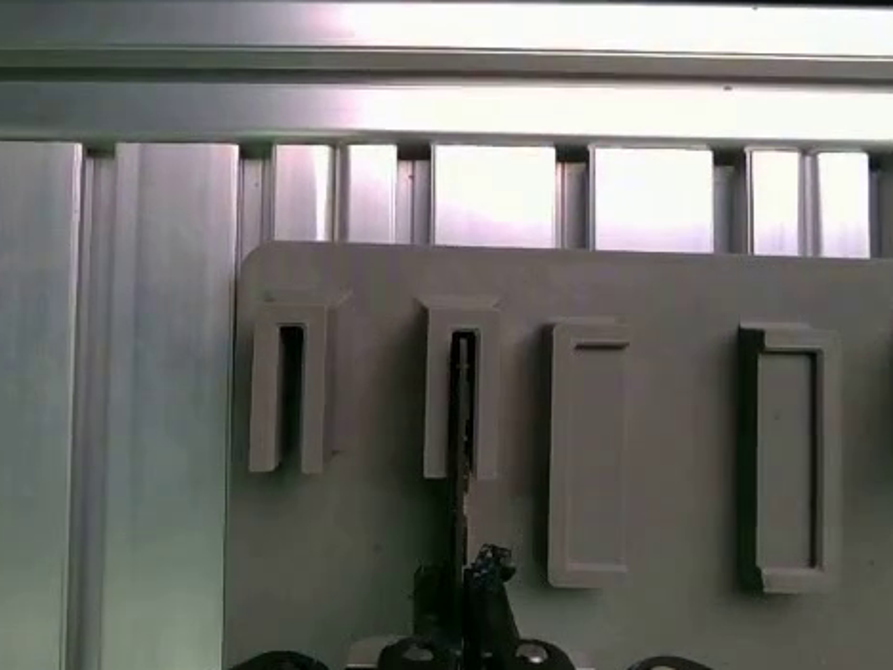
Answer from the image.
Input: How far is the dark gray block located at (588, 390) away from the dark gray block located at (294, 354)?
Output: 66 millimeters
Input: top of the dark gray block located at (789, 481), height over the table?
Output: 19 millimeters
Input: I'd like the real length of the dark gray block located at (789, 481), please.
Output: 59 millimeters
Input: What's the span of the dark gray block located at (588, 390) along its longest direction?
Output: 59 millimeters
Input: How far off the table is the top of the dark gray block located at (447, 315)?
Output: 25 millimeters
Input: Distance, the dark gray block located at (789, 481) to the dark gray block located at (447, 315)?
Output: 87 millimeters
